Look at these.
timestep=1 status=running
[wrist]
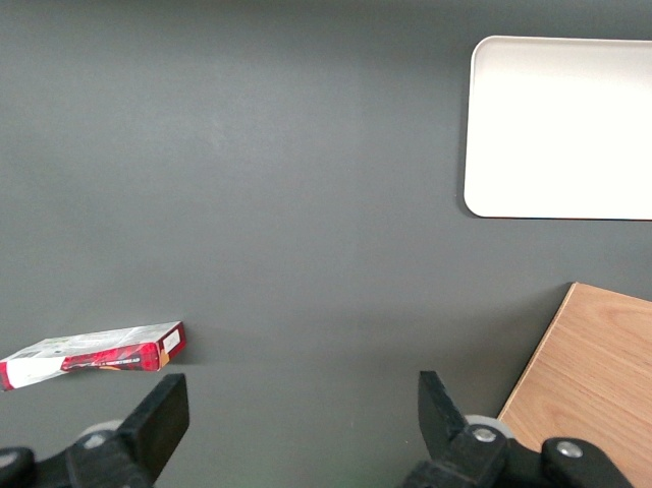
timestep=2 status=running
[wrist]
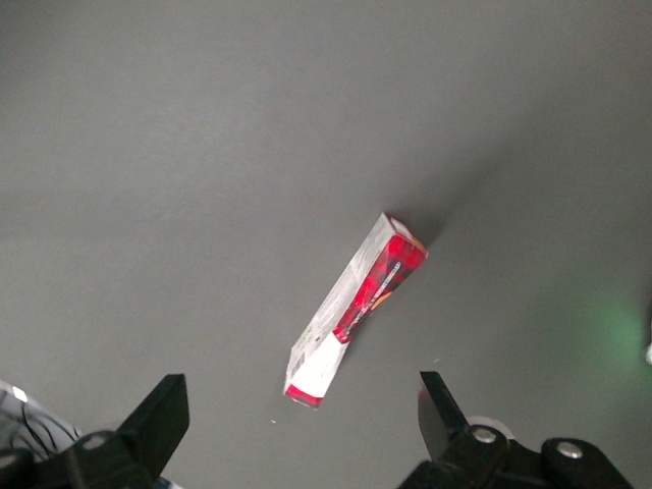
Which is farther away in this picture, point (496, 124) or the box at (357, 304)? point (496, 124)
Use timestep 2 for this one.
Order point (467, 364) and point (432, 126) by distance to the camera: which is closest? point (432, 126)
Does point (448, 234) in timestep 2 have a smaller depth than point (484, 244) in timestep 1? yes
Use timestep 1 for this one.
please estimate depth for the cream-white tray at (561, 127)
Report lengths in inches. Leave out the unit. 23.7
